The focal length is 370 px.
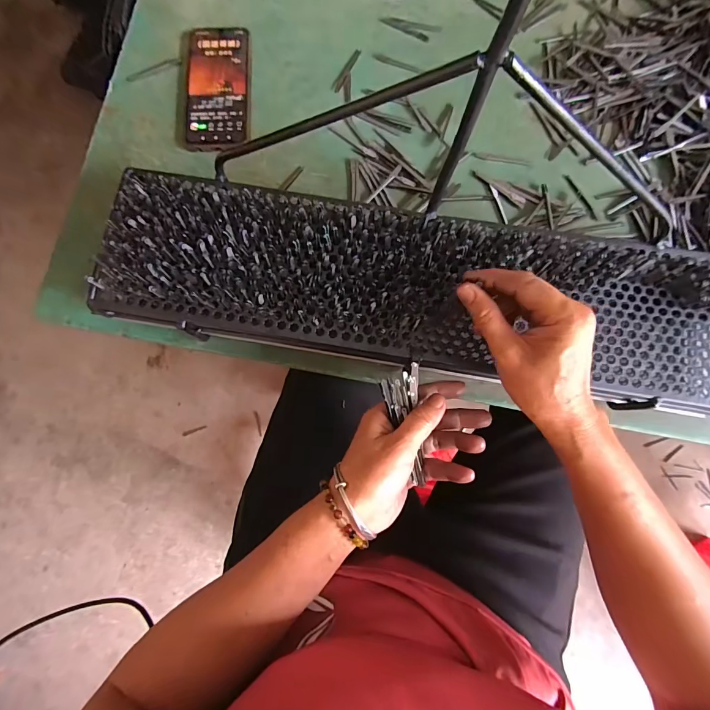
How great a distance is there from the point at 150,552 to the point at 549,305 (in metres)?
1.112

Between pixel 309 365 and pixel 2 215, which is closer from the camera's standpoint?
pixel 309 365

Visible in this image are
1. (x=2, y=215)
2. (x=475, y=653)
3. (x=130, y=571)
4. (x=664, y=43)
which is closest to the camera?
(x=475, y=653)

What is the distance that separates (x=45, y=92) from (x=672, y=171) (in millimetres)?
1629

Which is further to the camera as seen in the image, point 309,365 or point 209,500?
point 209,500

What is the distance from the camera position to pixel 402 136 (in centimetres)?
44.0

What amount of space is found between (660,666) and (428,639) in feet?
0.513

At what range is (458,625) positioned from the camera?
29.8 cm

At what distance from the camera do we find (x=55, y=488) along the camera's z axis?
0.969 meters

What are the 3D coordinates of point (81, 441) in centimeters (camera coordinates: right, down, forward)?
(-73.7, 23.3, 99.2)

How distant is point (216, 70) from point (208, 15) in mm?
89

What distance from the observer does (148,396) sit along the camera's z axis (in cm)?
99.2

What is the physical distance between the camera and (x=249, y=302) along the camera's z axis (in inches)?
12.97

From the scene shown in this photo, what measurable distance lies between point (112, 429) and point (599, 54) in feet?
4.095

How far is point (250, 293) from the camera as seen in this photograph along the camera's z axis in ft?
1.074

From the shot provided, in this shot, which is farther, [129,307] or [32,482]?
[32,482]

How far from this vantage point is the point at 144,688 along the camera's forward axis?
24.3 cm

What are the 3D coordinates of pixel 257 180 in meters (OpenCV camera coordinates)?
(-0.112, -0.202, 0.427)

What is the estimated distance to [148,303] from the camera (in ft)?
1.105

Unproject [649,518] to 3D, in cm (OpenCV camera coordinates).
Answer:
(19.6, 10.9, 24.5)

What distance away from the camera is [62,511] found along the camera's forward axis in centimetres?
96.6

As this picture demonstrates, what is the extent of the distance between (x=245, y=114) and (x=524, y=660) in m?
0.622

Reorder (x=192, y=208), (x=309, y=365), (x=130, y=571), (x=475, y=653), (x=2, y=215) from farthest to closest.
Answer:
(x=2, y=215) → (x=130, y=571) → (x=309, y=365) → (x=192, y=208) → (x=475, y=653)
